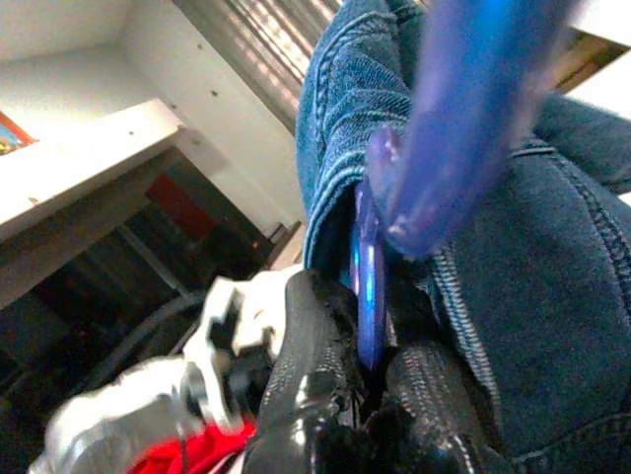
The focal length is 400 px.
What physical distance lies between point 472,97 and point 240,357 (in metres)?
0.290

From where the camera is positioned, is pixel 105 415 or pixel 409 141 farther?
pixel 105 415

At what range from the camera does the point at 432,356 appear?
6.3 cm

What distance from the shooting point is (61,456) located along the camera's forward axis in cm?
30.6

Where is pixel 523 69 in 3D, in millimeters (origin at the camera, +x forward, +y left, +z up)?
(51, -27, 21)

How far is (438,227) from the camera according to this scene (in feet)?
0.203

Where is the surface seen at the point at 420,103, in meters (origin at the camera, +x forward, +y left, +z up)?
(0.057, -0.015, 0.019)

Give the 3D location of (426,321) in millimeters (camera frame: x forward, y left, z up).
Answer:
(72, -20, -16)

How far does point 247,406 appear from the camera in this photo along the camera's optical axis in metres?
0.299

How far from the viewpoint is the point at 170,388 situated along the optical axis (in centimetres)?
33.0

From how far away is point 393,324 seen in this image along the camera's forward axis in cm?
7.0

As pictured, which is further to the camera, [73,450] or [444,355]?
[73,450]

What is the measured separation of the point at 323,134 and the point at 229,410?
24.3cm

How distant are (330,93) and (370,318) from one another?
0.295 ft

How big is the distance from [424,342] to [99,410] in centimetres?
35.6

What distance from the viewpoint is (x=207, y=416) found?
1.037 ft

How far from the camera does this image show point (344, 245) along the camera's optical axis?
98 millimetres

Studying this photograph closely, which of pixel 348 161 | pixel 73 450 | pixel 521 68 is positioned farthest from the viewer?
pixel 73 450

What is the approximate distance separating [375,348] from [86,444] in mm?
343

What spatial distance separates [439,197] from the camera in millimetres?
59

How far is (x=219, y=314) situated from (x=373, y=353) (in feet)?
0.887

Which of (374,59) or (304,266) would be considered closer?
(304,266)

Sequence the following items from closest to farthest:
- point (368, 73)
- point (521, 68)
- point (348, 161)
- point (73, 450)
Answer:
point (521, 68)
point (348, 161)
point (368, 73)
point (73, 450)
